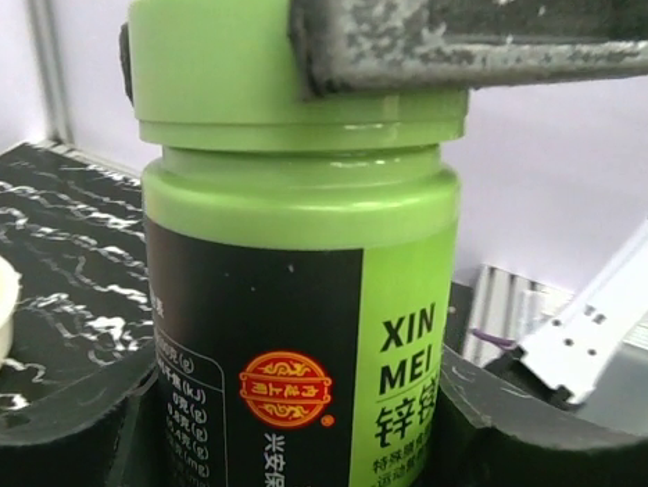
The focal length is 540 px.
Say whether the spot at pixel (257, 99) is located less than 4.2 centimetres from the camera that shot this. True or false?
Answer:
False.
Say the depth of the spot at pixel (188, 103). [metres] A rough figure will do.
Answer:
About 0.07 metres.
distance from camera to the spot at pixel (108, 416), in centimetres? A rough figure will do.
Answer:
About 8 centimetres.
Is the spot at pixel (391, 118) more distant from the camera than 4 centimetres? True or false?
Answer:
True.
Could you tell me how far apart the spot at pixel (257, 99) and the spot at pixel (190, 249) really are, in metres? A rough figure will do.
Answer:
About 0.02 metres.
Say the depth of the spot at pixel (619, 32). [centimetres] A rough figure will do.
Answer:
About 7 centimetres.
